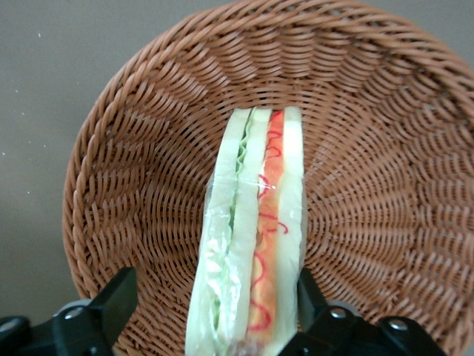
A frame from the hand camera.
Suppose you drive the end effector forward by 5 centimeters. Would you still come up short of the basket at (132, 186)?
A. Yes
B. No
A
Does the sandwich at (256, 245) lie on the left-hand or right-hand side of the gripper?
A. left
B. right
B
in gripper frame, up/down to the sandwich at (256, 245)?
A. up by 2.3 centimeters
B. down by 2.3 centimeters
A
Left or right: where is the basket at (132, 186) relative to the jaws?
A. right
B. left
B
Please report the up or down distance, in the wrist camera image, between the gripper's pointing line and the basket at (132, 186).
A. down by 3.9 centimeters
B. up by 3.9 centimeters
B
